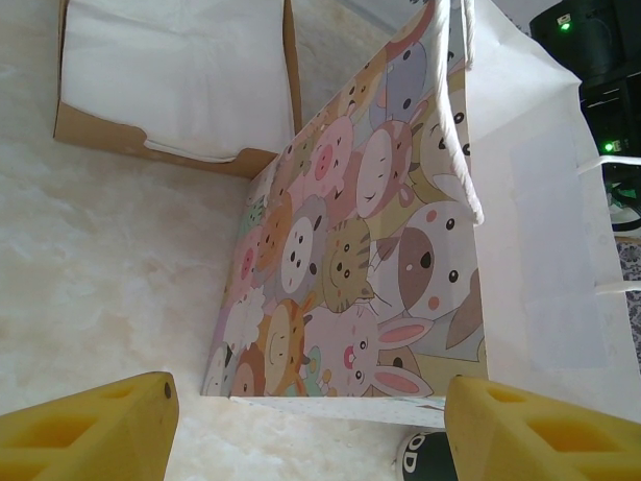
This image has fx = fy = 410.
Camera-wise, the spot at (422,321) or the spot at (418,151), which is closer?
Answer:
The spot at (422,321).
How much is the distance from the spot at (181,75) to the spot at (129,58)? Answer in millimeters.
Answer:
43mm.
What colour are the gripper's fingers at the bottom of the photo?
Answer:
The gripper's fingers are yellow.
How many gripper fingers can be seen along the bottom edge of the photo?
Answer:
Two gripper fingers can be seen.
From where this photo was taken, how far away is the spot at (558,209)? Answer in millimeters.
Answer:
241mm.
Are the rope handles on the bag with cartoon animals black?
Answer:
No, the rope handles on that bag are white.
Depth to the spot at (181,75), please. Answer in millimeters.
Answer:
357mm.
